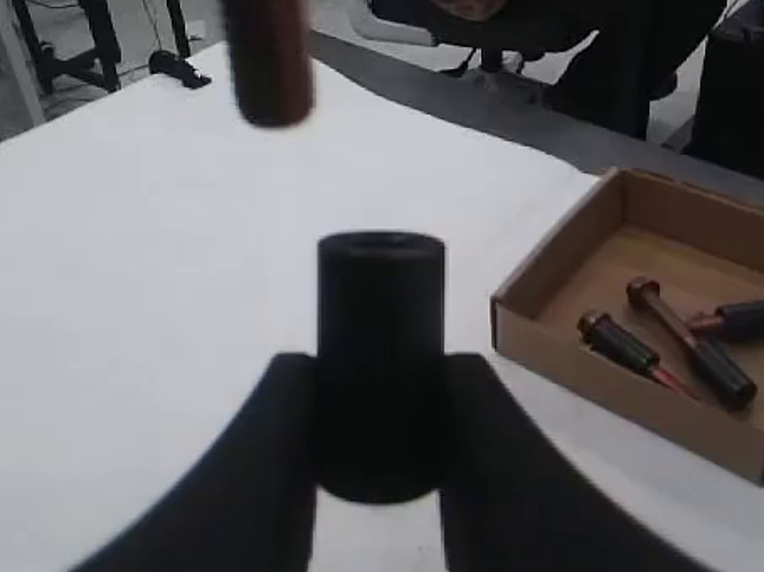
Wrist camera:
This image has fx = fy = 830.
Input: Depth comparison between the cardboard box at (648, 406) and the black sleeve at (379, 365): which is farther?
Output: The cardboard box is further.
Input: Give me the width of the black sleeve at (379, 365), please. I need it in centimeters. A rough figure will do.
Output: It measures about 2 centimeters.
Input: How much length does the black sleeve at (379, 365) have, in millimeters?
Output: I'd guess 37 millimeters.
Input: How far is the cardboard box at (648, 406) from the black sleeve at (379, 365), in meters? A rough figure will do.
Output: That's roughly 0.34 meters.
